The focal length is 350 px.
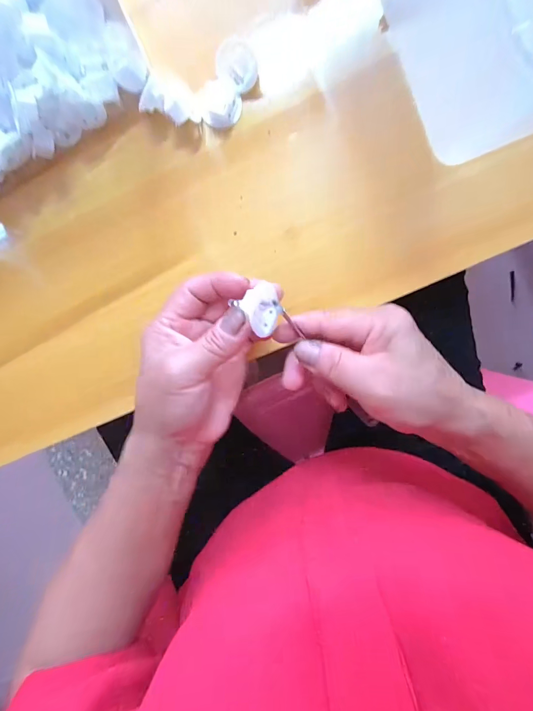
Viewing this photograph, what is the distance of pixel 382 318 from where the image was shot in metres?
0.207

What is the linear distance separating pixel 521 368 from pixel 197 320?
2.519 feet

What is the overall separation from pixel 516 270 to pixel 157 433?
2.603 ft

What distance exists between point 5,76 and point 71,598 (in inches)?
14.96

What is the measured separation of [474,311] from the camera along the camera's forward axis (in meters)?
0.783

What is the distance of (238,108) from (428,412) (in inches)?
10.64

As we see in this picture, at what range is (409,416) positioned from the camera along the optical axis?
0.197 meters

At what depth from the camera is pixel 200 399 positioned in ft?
0.686

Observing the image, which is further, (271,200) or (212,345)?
(271,200)

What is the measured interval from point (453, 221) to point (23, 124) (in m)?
0.335

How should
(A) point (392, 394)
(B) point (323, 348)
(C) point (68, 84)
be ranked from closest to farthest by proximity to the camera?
(A) point (392, 394) → (B) point (323, 348) → (C) point (68, 84)

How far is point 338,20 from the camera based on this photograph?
0.923 feet

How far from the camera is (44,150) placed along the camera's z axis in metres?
0.287

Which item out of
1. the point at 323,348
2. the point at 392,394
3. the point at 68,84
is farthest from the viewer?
the point at 68,84

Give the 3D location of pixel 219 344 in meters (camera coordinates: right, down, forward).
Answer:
(-0.027, -0.006, 0.207)

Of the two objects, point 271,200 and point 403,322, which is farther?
point 271,200

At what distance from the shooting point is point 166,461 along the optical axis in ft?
0.765

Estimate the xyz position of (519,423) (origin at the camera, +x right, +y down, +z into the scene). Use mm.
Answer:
(151, 41, 211)

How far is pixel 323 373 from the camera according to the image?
0.216 metres

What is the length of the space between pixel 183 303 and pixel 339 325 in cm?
10.1

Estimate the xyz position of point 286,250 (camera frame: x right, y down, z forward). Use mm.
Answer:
(16, -86, 289)

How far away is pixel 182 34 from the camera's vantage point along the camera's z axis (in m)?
0.300

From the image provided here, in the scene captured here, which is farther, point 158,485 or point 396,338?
point 158,485
